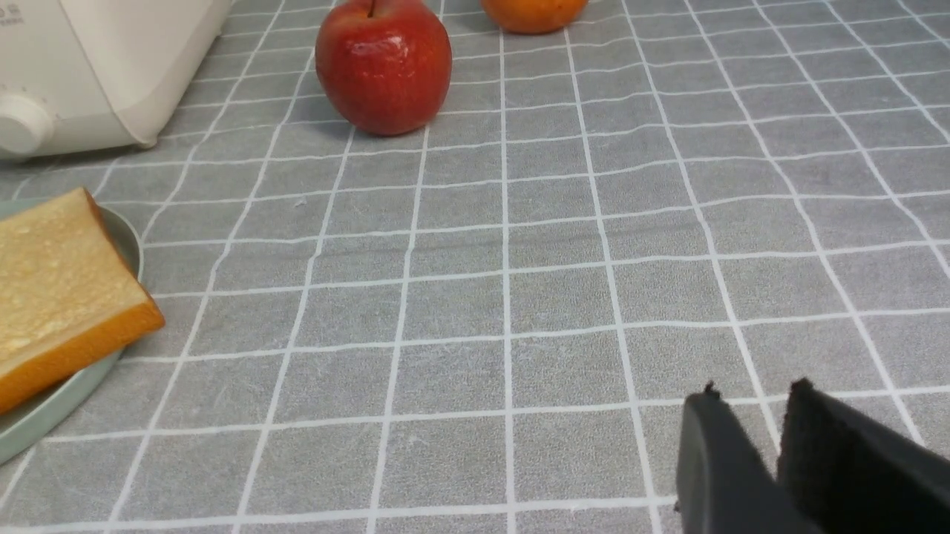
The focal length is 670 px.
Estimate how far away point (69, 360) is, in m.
0.276
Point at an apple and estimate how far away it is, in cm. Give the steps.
Pixel: (384, 47)
Endpoints: (315, 67), (451, 67)
Span in the image = 451 - 315 = 136 px
True span: about 7.9 cm
Distance = focal length * true span / span in the image = 670 * 7.9 / 136 = 38.9 cm
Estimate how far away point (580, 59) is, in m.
0.474
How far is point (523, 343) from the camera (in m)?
0.290
